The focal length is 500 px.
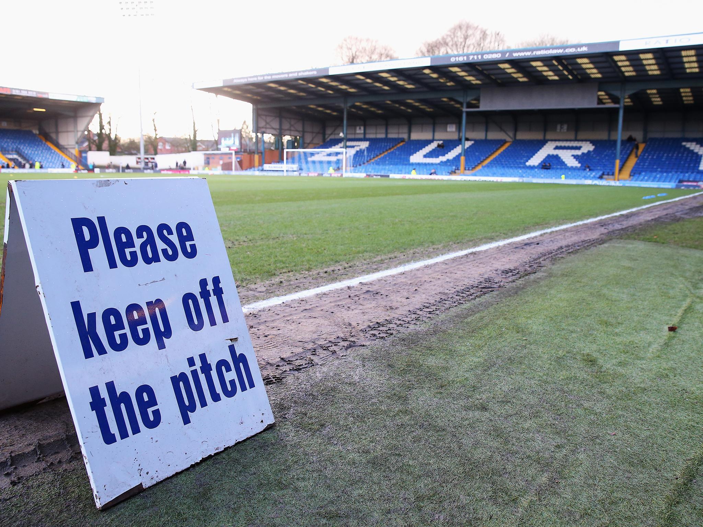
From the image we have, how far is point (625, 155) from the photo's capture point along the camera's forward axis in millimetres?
37062

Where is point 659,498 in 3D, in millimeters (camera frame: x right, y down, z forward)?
(1041, 793, 1692)

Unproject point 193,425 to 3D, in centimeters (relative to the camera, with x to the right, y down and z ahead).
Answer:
(-61, 62, 192)

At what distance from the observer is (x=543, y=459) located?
1.91 meters

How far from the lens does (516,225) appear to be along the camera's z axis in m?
9.36

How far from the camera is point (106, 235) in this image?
1879mm

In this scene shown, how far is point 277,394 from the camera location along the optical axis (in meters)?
2.48

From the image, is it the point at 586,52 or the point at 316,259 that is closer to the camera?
the point at 316,259

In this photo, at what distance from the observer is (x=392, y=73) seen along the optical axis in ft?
116

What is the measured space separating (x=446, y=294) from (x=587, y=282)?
1567 millimetres

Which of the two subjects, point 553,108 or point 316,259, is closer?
point 316,259

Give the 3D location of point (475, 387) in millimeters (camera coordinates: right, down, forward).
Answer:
(621, 621, 2516)

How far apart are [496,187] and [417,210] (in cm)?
1415

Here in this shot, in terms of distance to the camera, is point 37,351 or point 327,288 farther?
point 327,288

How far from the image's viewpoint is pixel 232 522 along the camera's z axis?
5.17 ft

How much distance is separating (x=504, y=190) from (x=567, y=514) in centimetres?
2089

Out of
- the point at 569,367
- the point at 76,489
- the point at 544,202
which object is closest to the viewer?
the point at 76,489

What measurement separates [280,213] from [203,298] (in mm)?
8443

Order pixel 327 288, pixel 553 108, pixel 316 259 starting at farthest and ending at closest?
1. pixel 553 108
2. pixel 316 259
3. pixel 327 288

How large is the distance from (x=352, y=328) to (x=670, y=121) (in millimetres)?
44887

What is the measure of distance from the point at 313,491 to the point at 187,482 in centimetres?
46

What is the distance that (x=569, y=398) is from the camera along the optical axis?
242 cm

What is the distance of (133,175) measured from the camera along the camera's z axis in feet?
107
